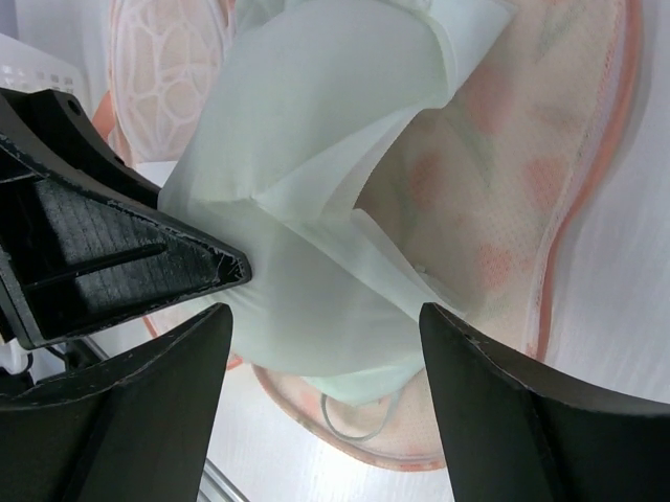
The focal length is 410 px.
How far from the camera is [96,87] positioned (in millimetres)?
419

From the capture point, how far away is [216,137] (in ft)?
0.556

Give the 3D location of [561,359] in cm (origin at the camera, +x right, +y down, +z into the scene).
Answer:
(9.9, 4.6, 17.7)

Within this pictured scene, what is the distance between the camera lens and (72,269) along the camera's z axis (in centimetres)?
15.7

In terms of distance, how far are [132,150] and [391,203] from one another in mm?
247

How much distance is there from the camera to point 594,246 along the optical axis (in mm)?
163

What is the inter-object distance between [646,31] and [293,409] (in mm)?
261

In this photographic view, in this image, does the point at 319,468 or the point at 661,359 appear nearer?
the point at 661,359

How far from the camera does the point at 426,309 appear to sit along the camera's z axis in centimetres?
14.6

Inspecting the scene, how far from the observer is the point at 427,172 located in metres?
0.203

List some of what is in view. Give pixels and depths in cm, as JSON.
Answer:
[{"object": "laundry bag", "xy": [503, 178], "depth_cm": 18.1}]

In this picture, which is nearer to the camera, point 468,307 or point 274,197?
point 274,197

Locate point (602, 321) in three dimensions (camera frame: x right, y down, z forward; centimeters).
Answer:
(10.9, 2.7, 16.5)

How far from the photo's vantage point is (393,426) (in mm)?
241

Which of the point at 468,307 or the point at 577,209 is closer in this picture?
the point at 577,209

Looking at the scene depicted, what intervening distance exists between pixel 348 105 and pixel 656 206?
0.119 metres

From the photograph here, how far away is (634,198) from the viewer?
15.2cm

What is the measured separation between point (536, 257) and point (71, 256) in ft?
0.623
